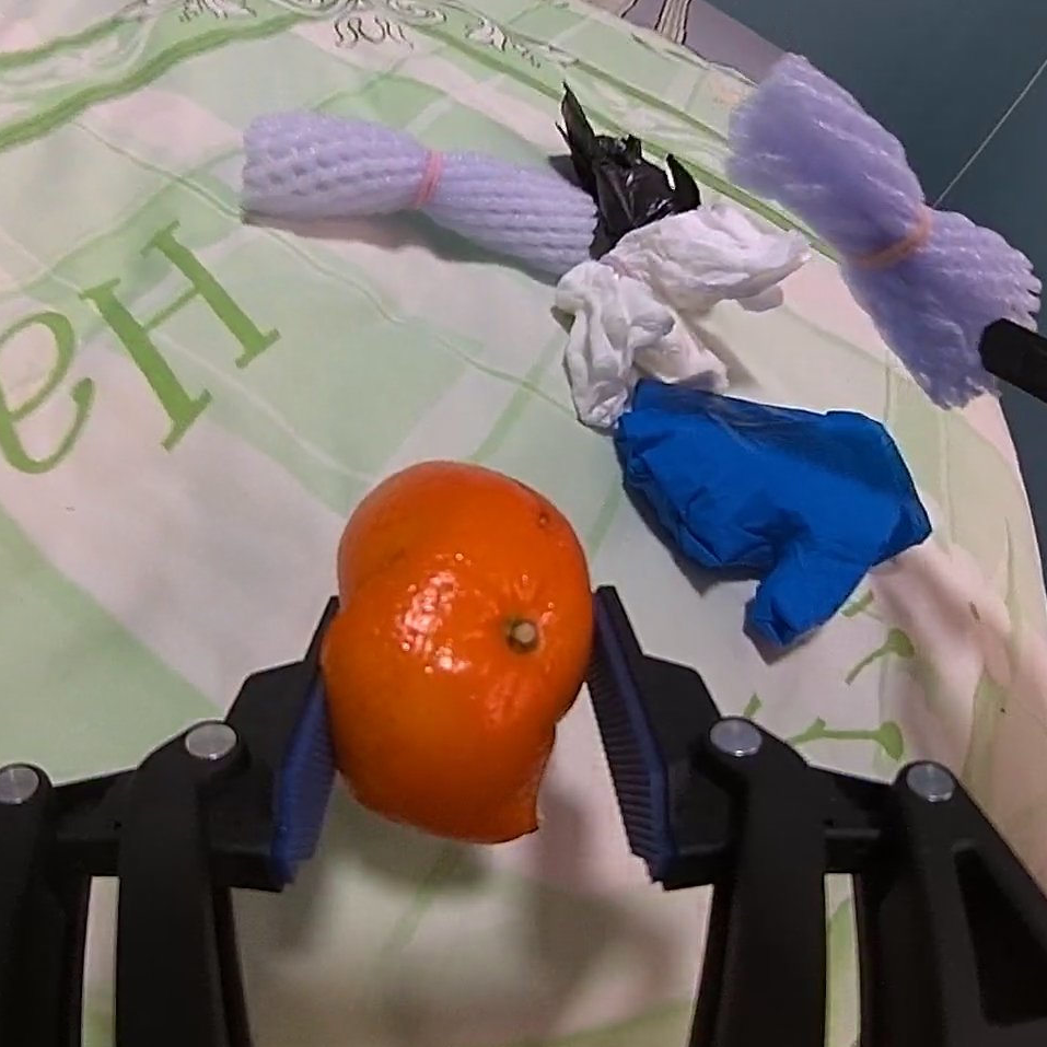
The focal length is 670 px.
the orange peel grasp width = 40 mm
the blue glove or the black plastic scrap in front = the blue glove
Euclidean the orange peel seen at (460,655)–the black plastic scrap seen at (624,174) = 257 mm
